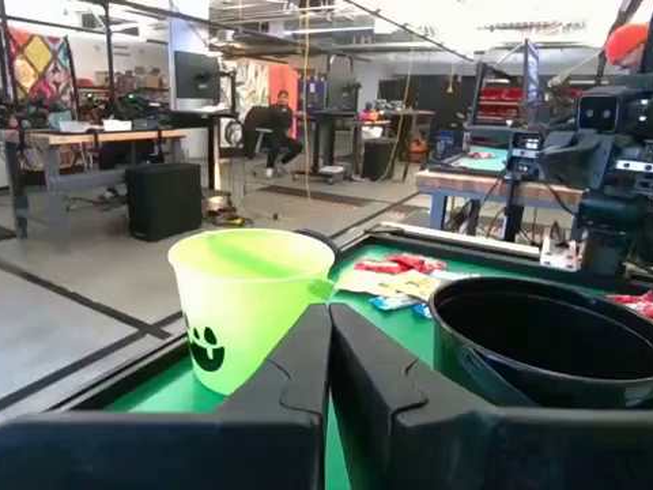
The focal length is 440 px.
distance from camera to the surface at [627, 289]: 66 centimetres
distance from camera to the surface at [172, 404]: 35 centimetres
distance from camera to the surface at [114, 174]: 340 centimetres
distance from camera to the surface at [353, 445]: 8 centimetres
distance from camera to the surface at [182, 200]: 366 centimetres
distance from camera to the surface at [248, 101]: 530 centimetres
